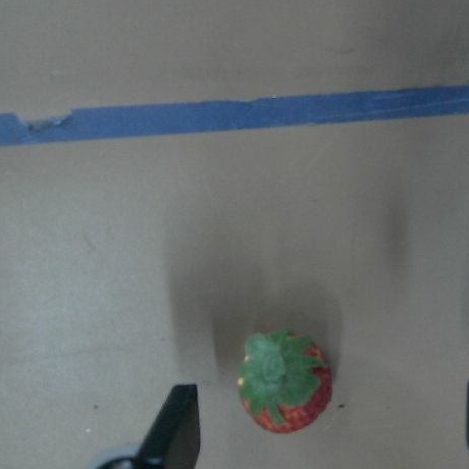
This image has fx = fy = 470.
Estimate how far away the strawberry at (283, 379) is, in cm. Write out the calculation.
True size ≈ 3.0 cm
Edges: (276, 331), (292, 430)
Apparent size = √((292 - 276)² + (430 - 331)²) = 100 px
Depth = focal length × true size / apparent size = 470 × 3.0 / 100 = 14.1 cm
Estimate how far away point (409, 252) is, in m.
0.17
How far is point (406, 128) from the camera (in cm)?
16.6
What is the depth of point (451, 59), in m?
0.17
